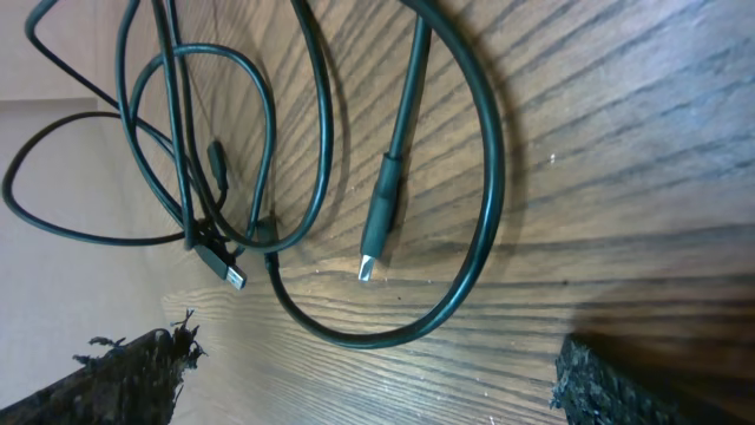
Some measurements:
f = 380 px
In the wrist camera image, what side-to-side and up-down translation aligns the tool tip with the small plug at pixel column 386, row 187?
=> Shift 0.1 inches right and 1.0 inches up.
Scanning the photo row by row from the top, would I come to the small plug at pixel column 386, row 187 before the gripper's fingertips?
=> Yes.
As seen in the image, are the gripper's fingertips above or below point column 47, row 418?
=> In the image, the gripper's fingertips are above point column 47, row 418.
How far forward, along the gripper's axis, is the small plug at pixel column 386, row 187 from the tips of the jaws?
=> 1.9 inches in the pointing direction.
